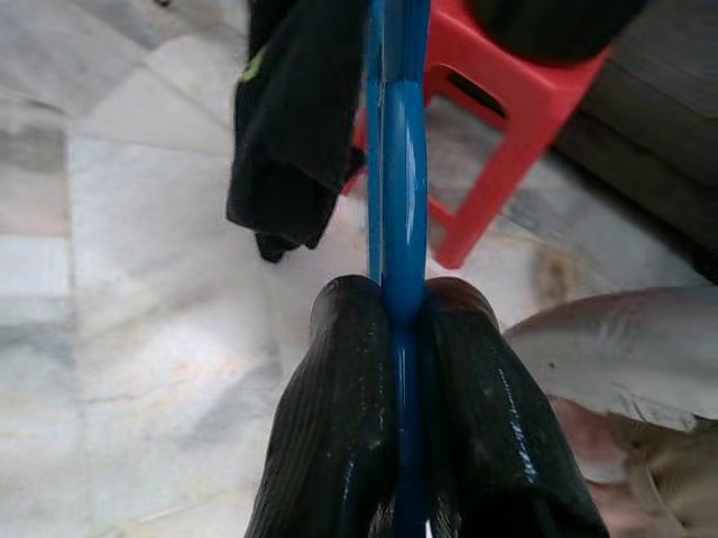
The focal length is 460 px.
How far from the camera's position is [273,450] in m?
0.058

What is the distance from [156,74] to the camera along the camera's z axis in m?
0.969

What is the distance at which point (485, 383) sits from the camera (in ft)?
0.198

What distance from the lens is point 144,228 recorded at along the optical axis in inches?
32.73

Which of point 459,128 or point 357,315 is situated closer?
point 357,315

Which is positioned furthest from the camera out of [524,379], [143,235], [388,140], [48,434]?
[143,235]

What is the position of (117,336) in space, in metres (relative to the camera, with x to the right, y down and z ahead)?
(-0.409, 0.115, 0.745)

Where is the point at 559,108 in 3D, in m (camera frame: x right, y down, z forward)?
(0.272, -0.223, 0.633)

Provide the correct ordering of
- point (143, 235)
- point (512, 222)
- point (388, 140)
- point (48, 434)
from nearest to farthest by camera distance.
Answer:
point (388, 140)
point (48, 434)
point (143, 235)
point (512, 222)

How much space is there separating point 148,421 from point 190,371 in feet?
0.315

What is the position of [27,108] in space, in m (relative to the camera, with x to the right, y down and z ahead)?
(-0.656, -0.310, 0.878)

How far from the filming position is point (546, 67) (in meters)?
0.618

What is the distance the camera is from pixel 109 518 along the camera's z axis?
2.132ft

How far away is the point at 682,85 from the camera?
0.897 metres

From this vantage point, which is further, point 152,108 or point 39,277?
point 152,108

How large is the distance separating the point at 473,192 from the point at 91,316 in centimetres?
68.5

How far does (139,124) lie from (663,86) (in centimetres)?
105.6

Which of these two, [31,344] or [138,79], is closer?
[31,344]

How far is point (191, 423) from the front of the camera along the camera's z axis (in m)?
0.726

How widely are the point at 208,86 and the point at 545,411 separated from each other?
3.537ft

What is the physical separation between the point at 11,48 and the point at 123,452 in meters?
0.839

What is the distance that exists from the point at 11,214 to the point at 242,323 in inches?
17.65

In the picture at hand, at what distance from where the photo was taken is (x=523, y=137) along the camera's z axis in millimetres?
691
